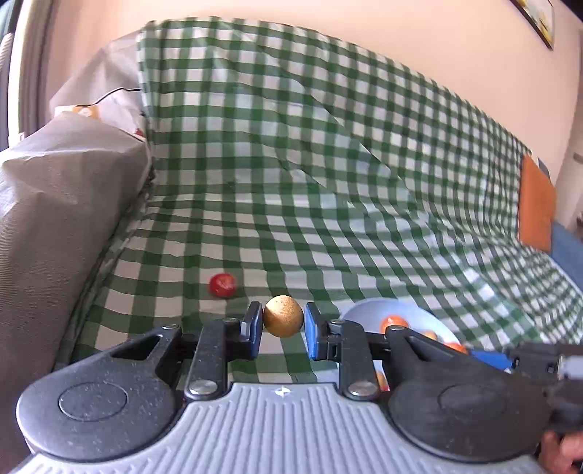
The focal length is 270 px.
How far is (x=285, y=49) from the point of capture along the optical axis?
0.521 m

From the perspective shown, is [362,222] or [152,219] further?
[362,222]

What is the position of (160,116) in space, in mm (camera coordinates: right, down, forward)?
(-269, -275, 496)

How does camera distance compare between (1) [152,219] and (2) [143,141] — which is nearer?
(2) [143,141]

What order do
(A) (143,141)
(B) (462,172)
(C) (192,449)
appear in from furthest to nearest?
(B) (462,172)
(A) (143,141)
(C) (192,449)

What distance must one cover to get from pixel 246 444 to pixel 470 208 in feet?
3.277

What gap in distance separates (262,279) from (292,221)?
19.7 cm

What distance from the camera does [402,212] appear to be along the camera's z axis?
2.098ft

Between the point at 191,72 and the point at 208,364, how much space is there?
61.5 centimetres

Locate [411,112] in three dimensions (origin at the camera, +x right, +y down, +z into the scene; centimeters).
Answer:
(36.3, -37.5, 64.9)

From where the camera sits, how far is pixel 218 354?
0.076 m

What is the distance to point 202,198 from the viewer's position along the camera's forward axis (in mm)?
531

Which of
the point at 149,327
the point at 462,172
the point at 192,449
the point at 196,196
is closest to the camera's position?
the point at 192,449

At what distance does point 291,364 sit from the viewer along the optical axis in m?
0.275

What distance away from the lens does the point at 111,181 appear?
305 millimetres

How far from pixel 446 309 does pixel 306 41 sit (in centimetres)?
66.6

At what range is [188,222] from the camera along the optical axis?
45.7 cm

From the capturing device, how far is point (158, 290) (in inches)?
12.31

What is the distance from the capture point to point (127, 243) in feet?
1.168

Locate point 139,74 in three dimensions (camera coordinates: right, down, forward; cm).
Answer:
(-31.2, -36.1, 43.7)

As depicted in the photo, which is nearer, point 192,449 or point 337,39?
point 192,449

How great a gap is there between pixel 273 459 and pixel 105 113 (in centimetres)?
59.7

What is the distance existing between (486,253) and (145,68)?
992 mm
